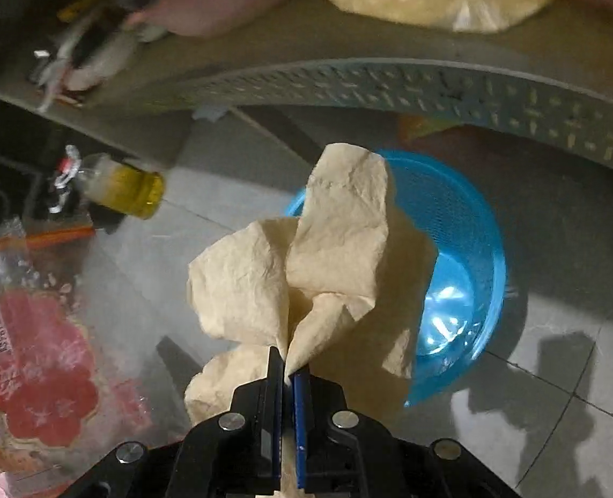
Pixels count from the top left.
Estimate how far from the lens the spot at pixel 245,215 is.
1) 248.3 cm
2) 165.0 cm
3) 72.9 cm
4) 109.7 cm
3)
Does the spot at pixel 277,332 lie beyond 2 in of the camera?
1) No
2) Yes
2)
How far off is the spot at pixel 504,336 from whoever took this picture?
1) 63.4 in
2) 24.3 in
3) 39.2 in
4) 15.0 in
4)
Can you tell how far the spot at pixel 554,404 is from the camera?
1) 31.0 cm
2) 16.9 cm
1)
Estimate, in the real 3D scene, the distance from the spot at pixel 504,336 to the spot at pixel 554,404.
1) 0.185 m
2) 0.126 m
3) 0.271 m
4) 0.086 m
2)
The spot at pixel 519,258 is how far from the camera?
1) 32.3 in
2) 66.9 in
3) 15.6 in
3)
